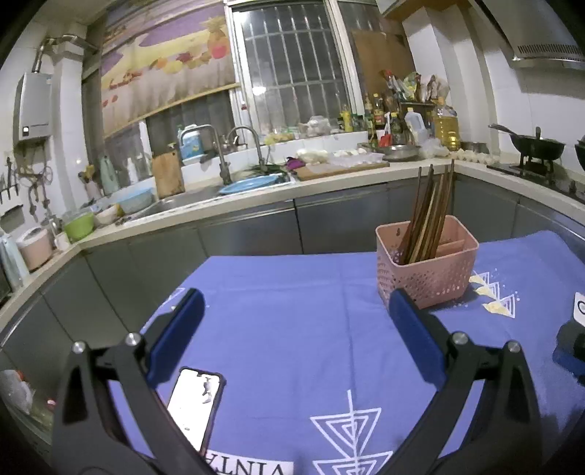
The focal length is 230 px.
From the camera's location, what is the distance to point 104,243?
0.764m

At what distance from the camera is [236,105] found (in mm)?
1184

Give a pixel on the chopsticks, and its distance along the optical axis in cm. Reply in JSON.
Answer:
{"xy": [431, 216], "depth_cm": 31.2}

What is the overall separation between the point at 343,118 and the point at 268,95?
0.522 meters

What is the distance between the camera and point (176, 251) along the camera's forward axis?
2.688ft

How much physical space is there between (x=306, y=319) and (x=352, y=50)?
62.09 inches

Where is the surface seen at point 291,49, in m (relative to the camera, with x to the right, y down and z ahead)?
(-0.035, -1.279, 1.210)

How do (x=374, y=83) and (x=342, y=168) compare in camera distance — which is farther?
(x=374, y=83)

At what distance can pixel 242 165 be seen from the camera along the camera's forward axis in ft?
4.063

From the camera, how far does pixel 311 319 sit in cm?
35.1

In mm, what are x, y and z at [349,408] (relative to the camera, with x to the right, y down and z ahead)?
(64, 211, 201)

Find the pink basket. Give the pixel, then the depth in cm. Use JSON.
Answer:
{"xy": [427, 270], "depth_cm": 27.8}

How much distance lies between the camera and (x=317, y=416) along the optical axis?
20.0 cm

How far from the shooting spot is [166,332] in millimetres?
70

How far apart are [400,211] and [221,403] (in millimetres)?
901

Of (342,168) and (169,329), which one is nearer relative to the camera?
(169,329)

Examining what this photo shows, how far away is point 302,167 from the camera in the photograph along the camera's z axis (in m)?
1.068

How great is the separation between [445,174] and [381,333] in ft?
0.873

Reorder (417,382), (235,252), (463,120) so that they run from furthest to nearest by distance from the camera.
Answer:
1. (463,120)
2. (235,252)
3. (417,382)
